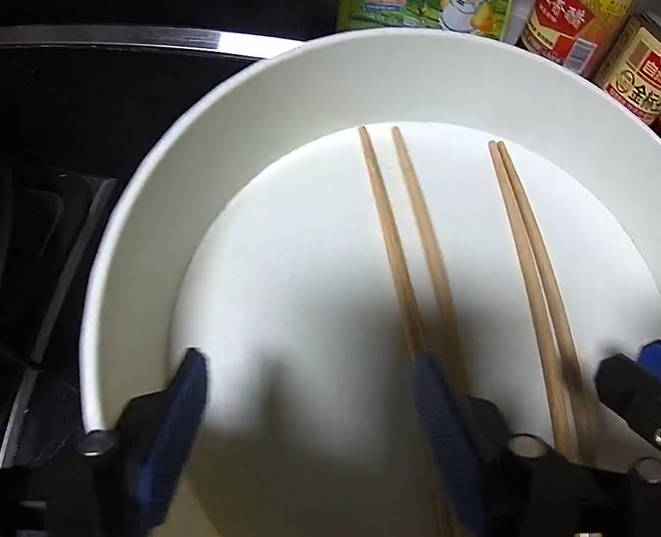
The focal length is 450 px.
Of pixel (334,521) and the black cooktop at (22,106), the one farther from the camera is the black cooktop at (22,106).
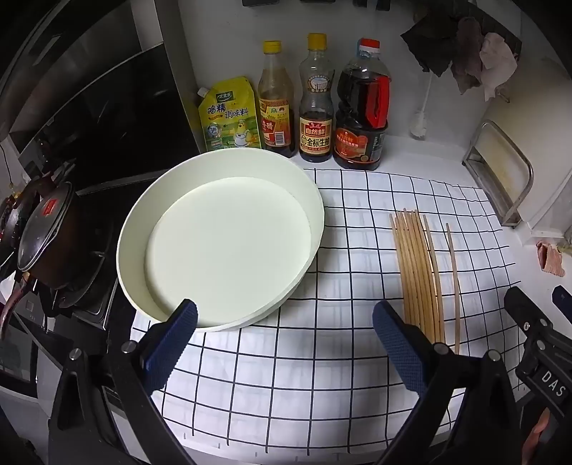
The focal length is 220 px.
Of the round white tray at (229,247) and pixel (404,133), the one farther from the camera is pixel (404,133).
